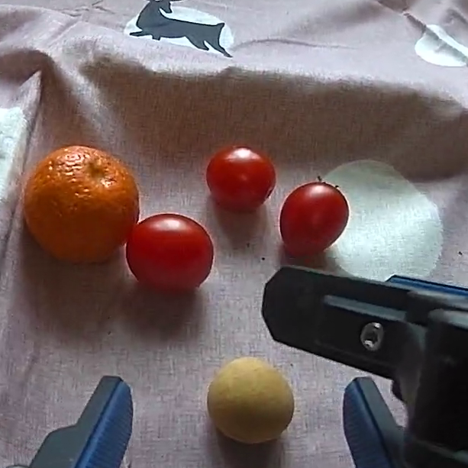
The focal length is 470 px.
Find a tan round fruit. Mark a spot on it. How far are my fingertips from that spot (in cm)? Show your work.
Where the fingertips would meet: pixel (244, 391), depth: about 13.1 cm
Tan round fruit: pixel (250, 401), depth: about 13.5 cm
Forward = object depth - fingertip depth = 13.5 - 13.1 = 0.4 cm
Right of the fingertips: about 0.2 cm
Down from the fingertips: about 0.4 cm
Total distance = sqrt(forward^2 + right^2 + down^2) = sqrt(0.4^2 + 0.2^2 + 0.4^2) = 0.6 cm
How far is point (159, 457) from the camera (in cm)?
13.9
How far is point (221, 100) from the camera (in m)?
0.201
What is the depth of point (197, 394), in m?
0.152
